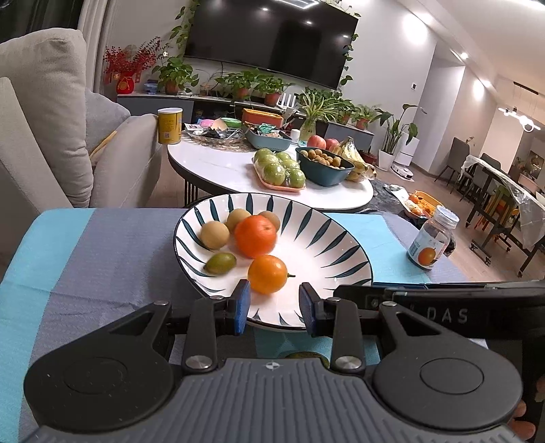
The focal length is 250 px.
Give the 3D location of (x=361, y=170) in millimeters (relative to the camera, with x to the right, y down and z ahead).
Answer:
(305, -198, 823)

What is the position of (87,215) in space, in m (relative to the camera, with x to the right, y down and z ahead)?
(-0.213, -0.015, 0.239)

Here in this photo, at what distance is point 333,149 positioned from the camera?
101.6 cm

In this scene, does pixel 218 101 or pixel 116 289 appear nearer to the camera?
pixel 116 289

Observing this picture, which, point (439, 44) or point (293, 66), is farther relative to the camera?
point (439, 44)

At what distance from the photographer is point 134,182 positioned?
0.68 m

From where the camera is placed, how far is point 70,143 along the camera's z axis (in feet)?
1.03

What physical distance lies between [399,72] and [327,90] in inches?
47.42

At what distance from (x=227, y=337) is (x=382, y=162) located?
3452 mm

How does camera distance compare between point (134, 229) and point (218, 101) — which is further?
point (218, 101)

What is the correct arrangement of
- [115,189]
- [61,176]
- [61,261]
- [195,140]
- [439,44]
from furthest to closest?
[439,44] → [195,140] → [115,189] → [61,176] → [61,261]

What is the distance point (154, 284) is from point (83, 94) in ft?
1.22

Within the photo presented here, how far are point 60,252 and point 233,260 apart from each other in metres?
0.17

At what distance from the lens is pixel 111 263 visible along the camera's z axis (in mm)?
198

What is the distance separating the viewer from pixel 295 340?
0.19 m

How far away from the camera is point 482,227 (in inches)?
94.23

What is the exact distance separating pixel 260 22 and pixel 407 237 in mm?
2454

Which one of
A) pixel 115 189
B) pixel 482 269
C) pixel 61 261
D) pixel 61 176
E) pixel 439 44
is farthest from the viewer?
pixel 439 44

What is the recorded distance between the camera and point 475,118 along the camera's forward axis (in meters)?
3.45

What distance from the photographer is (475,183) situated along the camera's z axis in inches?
119.29

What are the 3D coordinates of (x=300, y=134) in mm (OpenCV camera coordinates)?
(135, -452, 1166)

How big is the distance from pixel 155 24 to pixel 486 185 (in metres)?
3.63

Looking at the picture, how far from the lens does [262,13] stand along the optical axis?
69.87 inches
